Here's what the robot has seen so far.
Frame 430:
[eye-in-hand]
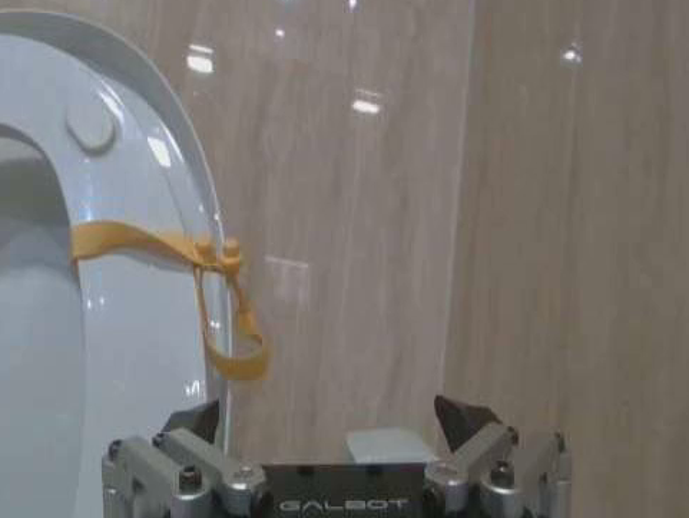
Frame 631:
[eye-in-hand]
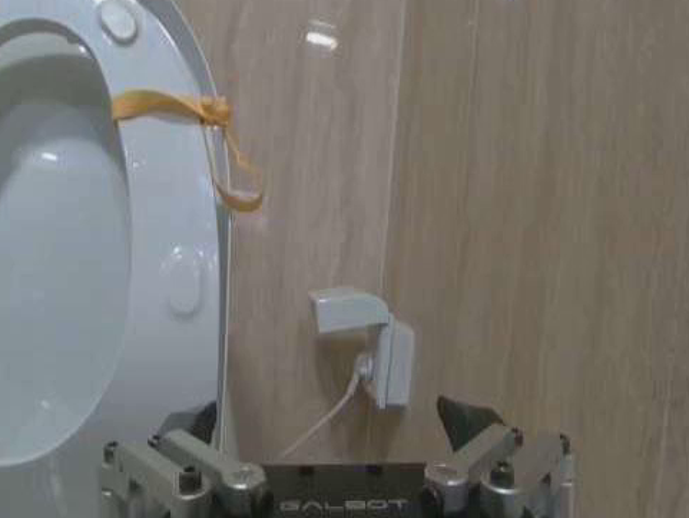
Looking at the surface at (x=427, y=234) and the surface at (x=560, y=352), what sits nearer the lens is the surface at (x=560, y=352).
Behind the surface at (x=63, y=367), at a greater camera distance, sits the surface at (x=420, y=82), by 40.2 centimeters.
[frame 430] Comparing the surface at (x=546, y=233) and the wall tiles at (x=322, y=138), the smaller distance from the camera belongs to the surface at (x=546, y=233).
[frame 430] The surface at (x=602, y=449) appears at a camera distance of 41.7 centimeters.
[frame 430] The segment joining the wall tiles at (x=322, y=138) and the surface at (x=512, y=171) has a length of 26.3 centimeters.
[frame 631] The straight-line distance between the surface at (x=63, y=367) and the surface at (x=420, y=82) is 66.5 centimeters.
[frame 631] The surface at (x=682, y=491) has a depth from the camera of 33.7 centimeters.
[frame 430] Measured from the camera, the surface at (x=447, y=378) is 66.3 centimeters away.
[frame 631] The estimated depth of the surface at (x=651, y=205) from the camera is 38.7 centimeters.
